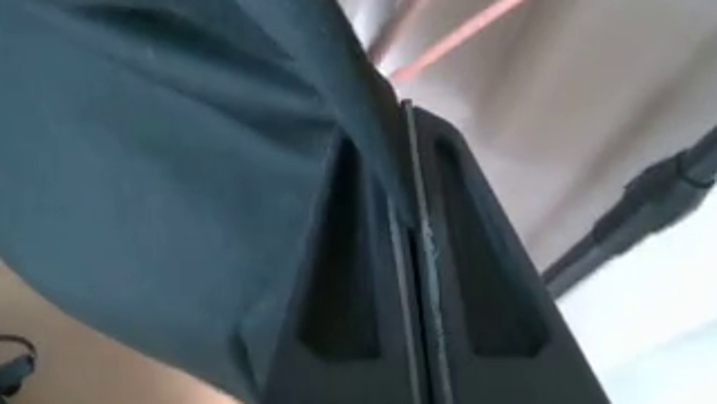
* **the spot at pixel (662, 77) distance from viewpoint:** 67.9 centimeters
* **the spot at pixel (61, 389) depth (from camera):** 105.7 centimeters
* **camera depth of the spot at pixel (556, 191):** 89.2 centimeters
* **the spot at pixel (534, 164) camera depth:** 87.7 centimeters
* **lens-to-spot at pixel (191, 402) distance:** 108.2 centimeters
* **the spot at pixel (675, 310) camera depth:** 83.1 centimeters
